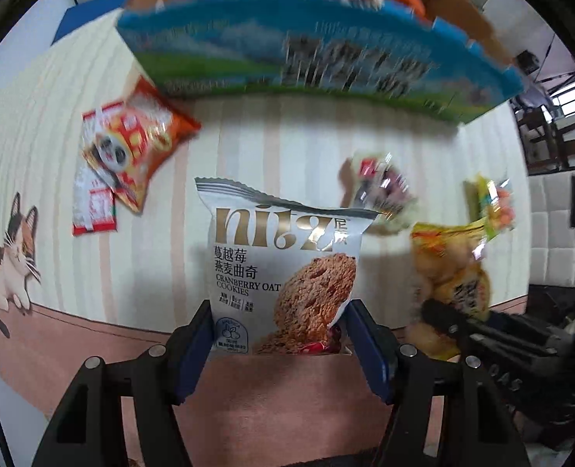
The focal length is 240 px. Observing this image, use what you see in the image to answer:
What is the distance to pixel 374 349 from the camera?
72mm

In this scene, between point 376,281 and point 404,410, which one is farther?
point 376,281

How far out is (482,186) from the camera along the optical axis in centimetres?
19.8

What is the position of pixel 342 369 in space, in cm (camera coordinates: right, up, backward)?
(5.0, -12.1, -18.5)

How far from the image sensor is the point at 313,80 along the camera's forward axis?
183 mm

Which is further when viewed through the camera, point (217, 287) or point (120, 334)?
point (120, 334)

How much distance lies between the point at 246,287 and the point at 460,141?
0.900 feet

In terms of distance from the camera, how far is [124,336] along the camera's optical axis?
171 millimetres

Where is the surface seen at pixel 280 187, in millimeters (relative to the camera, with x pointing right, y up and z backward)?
(-6, 36, -186)

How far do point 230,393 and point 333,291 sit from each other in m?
0.162

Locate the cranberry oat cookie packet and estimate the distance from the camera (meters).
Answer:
(283,264), 0.091 meters

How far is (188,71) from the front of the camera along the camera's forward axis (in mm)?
156

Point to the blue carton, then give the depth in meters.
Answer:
(318, 54), 0.150 meters

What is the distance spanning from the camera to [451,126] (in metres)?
0.206

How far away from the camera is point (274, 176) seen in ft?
0.609

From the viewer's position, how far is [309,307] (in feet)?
0.308

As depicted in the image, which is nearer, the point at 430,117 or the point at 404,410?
the point at 404,410

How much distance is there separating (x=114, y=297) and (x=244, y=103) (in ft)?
0.689

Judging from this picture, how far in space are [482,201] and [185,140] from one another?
0.310 m
